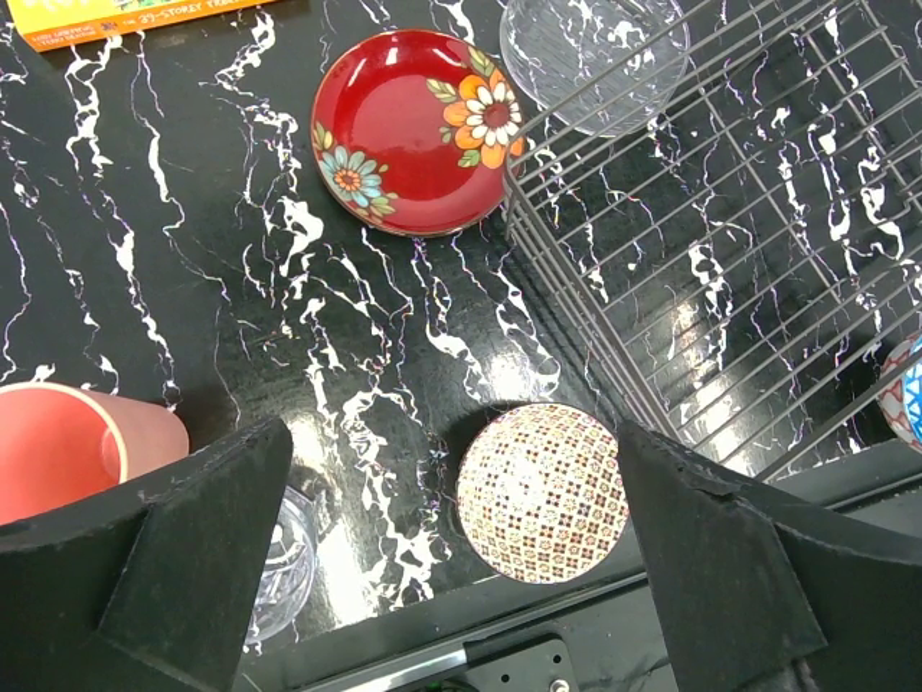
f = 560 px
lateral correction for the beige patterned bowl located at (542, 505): right 0.051 m
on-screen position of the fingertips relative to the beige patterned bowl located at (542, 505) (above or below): above
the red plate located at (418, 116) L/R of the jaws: left
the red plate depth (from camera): 0.424 m
